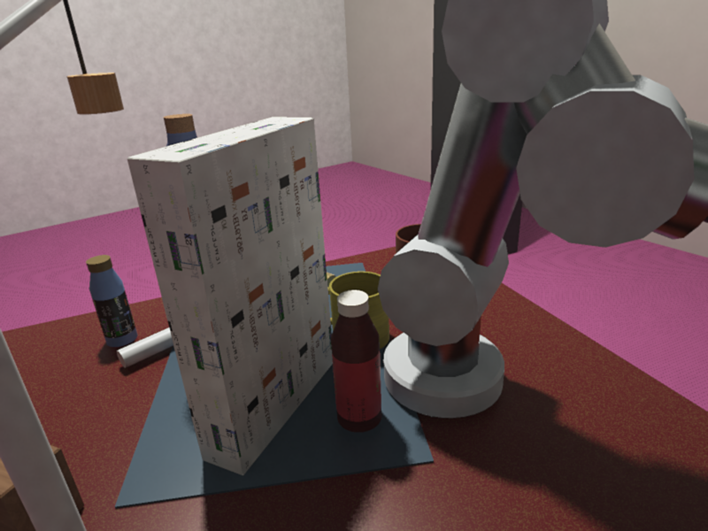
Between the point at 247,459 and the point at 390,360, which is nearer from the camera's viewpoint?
the point at 247,459

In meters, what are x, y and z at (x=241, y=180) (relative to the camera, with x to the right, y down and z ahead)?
(-0.094, -0.071, 0.401)

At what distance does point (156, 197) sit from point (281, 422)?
281mm

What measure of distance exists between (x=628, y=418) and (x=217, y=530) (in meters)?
0.427

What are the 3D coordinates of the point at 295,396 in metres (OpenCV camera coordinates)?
(-0.066, 0.147, 0.539)

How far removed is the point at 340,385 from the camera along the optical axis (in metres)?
0.492

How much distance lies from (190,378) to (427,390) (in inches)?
9.46

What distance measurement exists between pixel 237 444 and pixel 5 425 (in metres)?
0.244

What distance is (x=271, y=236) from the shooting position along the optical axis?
1.485 ft

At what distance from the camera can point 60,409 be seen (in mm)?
571

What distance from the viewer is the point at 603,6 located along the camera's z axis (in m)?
0.375

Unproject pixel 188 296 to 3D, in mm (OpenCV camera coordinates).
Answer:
(-135, 25, 391)

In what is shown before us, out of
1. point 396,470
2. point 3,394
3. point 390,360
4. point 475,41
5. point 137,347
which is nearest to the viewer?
point 3,394

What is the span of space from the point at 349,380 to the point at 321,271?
135 mm

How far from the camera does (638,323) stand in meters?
2.034

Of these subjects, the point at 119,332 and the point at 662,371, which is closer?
the point at 119,332

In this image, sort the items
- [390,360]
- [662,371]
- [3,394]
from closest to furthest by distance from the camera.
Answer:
[3,394]
[390,360]
[662,371]

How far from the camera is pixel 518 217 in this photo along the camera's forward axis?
2.641m

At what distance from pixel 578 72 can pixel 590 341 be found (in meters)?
0.415

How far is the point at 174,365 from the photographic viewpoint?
0.633m

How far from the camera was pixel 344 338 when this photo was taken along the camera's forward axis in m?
0.467

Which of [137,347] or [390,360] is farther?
[137,347]

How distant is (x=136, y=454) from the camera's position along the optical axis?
49.8 centimetres
